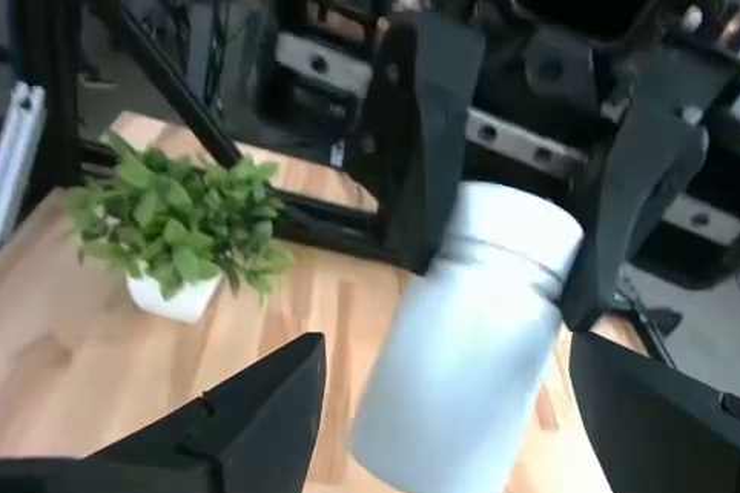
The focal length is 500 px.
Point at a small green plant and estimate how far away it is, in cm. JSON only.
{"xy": [172, 220], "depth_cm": 32.2}
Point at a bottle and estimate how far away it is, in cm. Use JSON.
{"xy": [449, 398], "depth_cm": 10.9}
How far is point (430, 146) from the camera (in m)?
0.111
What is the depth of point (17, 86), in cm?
43.8
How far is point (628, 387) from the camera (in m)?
0.084
